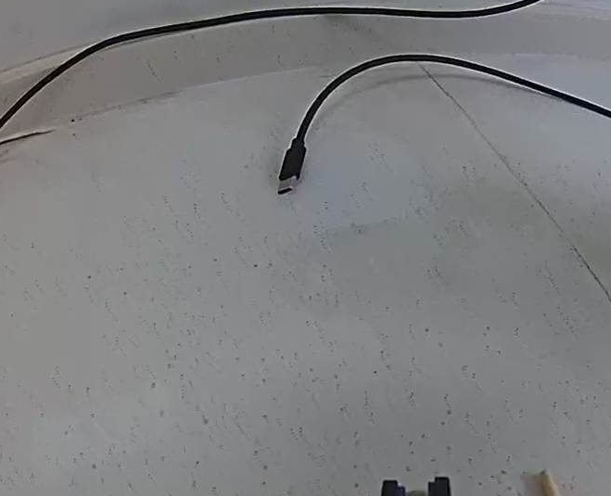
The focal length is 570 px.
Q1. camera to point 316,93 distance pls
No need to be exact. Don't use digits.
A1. thirty-one centimetres

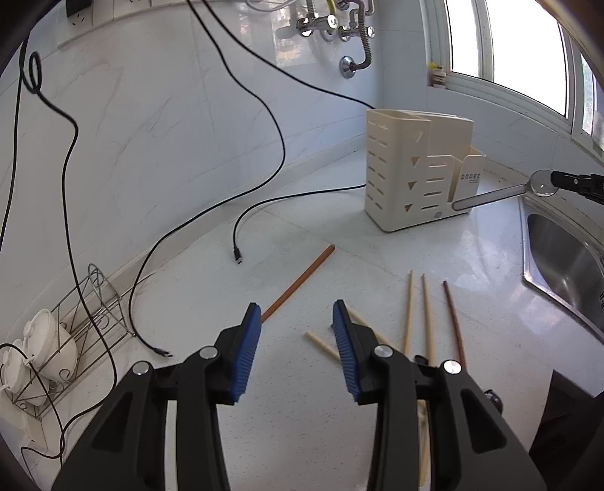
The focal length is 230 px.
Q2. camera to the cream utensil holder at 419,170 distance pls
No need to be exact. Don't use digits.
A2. twenty-six centimetres

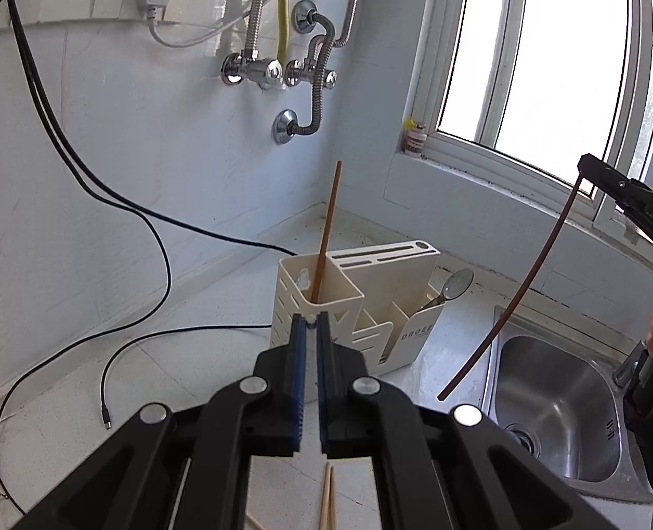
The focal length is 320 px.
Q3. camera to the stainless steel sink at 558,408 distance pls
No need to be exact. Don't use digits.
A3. fifty-three centimetres

